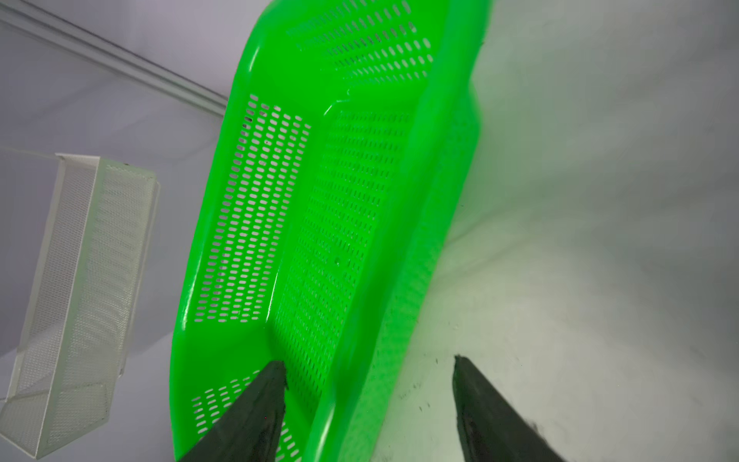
If the gripper were to line up with the green plastic basket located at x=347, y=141, would it shift left or right?
A) left B) right
=> A) left
how much further does the gripper need to advance to be level with the green plastic basket
A) 38.4 cm B) 20.5 cm
=> B) 20.5 cm
The green plastic basket: how far above or below the gripper axis, as the wrist camera sees it?
A) up: 4.0 cm B) down: 4.0 cm
=> A) up: 4.0 cm
